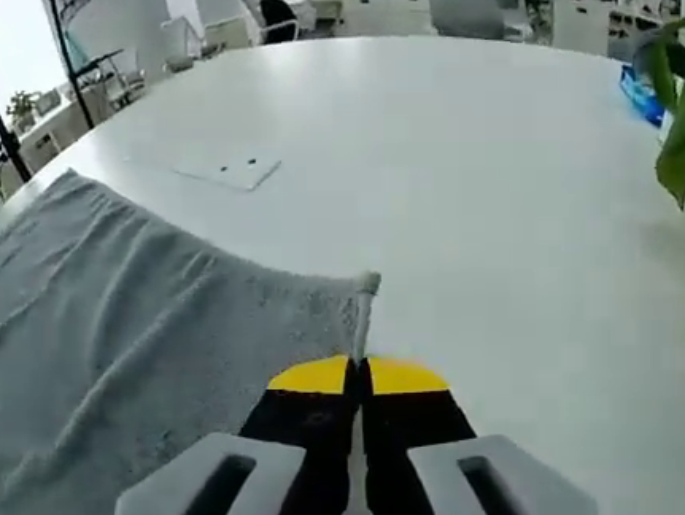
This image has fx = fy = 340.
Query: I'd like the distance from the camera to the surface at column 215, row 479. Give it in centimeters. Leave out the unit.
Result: 5.3
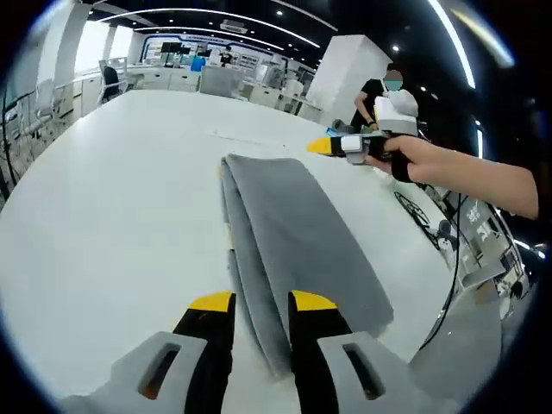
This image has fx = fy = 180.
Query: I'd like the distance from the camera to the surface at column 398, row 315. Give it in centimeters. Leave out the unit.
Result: 20.6
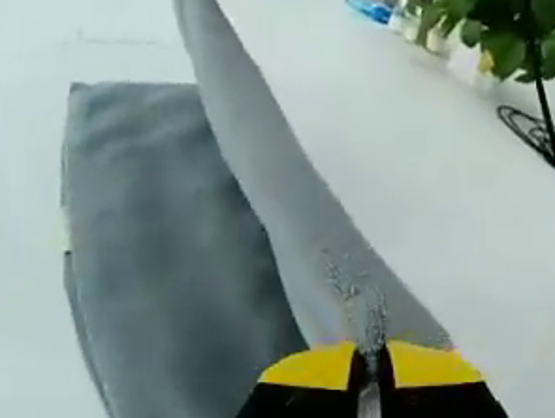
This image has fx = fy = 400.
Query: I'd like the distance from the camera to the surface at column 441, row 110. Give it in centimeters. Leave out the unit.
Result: 56.8
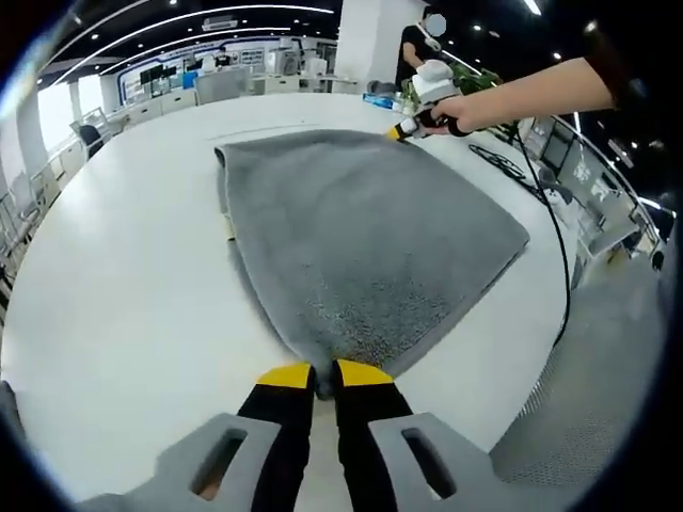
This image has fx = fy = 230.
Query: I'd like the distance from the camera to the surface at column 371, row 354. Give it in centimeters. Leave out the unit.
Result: 12.4
